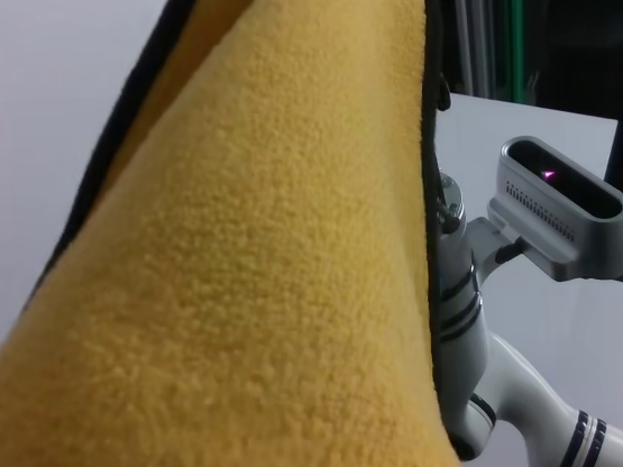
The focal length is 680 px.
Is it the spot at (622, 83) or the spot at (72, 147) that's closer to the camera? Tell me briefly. The spot at (72, 147), I think.
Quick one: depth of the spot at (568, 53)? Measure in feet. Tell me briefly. 7.2 ft or so.
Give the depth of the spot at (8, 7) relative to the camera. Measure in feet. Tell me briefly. Depth: 1.6 ft.
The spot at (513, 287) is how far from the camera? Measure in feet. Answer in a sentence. The camera is 3.0 ft from the spot at (513, 287).
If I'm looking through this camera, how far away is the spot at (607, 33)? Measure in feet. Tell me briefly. About 7.0 ft.
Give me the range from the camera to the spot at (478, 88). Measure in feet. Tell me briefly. About 6.5 ft.
